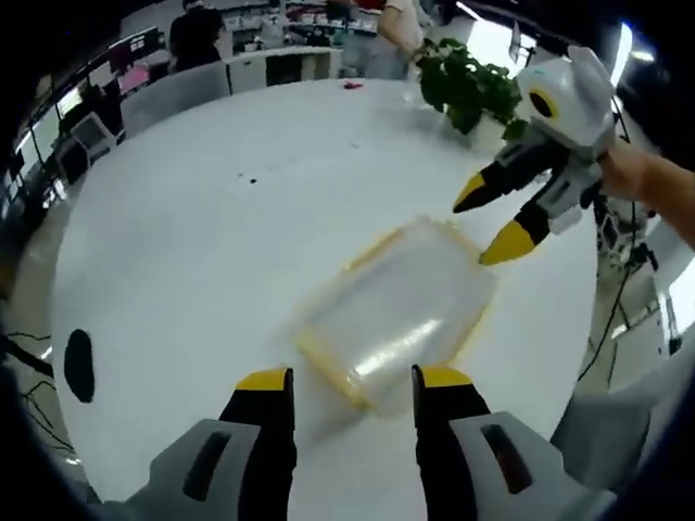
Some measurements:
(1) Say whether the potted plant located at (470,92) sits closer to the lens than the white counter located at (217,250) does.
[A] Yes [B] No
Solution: B
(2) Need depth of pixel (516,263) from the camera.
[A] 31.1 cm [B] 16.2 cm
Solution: A
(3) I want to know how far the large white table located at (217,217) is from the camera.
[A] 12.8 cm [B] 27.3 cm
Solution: B
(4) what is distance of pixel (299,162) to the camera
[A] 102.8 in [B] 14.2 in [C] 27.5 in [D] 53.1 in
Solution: B
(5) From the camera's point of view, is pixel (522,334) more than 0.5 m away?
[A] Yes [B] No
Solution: B
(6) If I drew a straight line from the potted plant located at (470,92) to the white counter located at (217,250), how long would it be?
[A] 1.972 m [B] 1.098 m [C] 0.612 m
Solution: C
